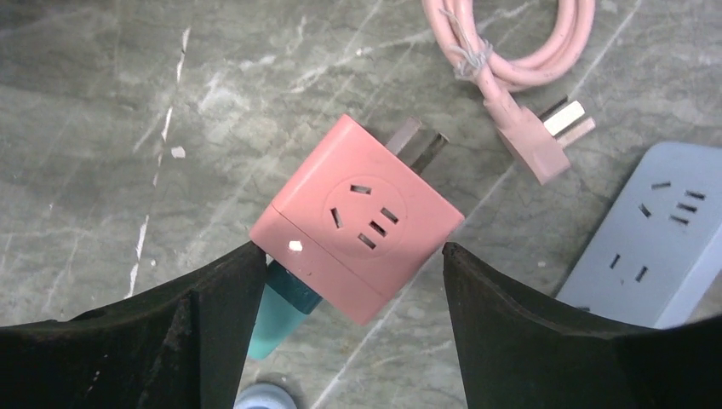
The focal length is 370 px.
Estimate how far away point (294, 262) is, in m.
0.136
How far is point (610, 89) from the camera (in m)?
0.190
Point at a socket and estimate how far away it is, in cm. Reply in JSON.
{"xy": [648, 267], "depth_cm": 16.6}
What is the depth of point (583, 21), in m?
0.172
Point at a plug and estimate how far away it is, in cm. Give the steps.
Position in the image: (357, 221)
Edges: (309, 156), (428, 256)
Size in pixels = √((428 - 309)² + (256 - 156)²) = 155 px
Actual size ≈ 5.6 cm
Distance = focal length · actual size / size in pixels = 370 · 5.6 / 155 = 13.4 cm
